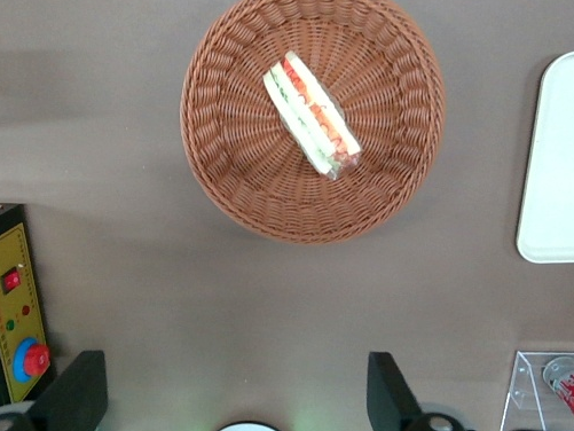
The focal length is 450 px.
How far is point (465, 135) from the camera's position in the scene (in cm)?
55.3

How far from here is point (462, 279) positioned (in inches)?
24.33

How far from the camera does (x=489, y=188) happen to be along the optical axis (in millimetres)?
575

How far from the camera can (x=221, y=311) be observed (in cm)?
63.9

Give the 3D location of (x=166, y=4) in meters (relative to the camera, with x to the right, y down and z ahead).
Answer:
(-0.139, -0.244, 0.506)

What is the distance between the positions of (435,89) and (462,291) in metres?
0.293

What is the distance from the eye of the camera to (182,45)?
52.1 centimetres

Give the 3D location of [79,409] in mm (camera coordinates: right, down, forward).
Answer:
(-60, 56, 125)

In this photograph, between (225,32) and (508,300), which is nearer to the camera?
(225,32)

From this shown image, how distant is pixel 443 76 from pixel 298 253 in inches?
11.29

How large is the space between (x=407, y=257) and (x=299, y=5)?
0.346 metres

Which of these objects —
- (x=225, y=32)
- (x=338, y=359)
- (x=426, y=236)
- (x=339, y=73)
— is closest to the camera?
(x=225, y=32)

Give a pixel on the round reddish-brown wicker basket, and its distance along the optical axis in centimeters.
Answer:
[236, 181], 55.1 centimeters

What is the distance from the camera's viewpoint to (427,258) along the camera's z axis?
0.608 meters

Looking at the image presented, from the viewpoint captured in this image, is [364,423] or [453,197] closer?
[453,197]

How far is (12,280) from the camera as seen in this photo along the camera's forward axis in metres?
0.554

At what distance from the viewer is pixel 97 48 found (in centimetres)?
52.2

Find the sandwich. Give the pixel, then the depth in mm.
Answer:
(313,114), 455 mm

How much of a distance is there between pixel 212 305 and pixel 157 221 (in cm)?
14.5
